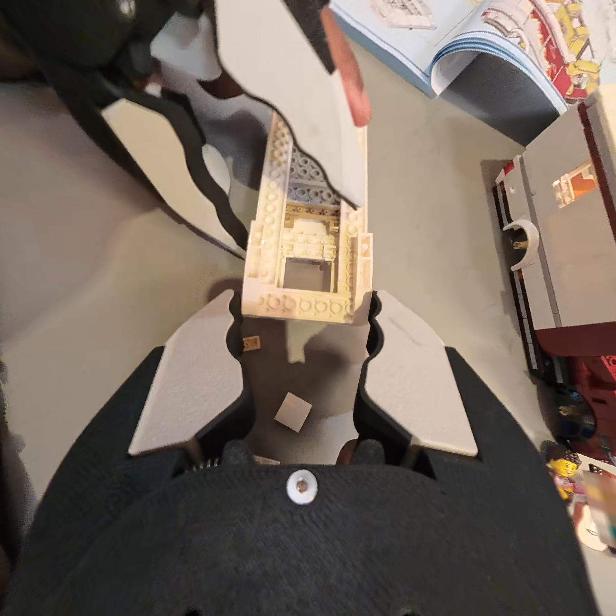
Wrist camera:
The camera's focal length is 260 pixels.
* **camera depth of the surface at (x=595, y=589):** 0.145 m
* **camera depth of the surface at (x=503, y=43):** 0.157 m
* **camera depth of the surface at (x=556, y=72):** 0.163 m
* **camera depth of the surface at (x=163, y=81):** 0.128 m
